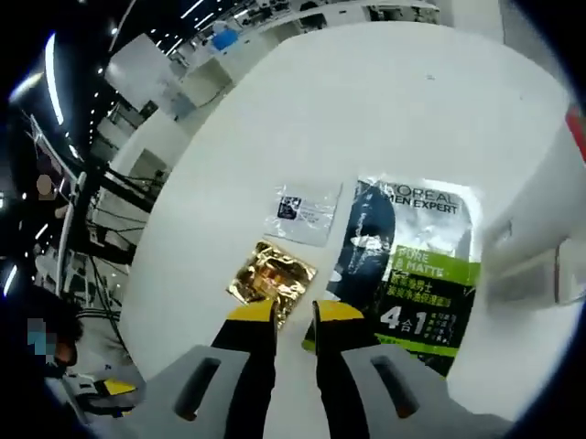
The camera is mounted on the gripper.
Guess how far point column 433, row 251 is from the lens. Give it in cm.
Maybe 11.6 cm.
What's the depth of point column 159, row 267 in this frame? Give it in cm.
Roughly 24.1 cm.
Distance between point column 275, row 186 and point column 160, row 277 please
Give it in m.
~0.221 m
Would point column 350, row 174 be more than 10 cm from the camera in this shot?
Yes.
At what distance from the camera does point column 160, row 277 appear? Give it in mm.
Roughly 231 mm from the viewpoint.
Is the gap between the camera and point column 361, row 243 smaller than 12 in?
Yes.
